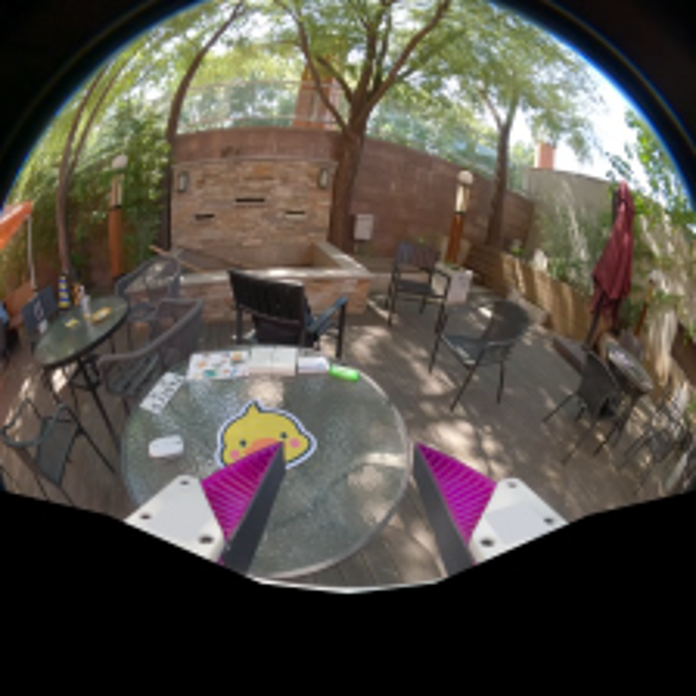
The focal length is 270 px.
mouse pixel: column 166, row 448
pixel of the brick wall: column 265, row 194
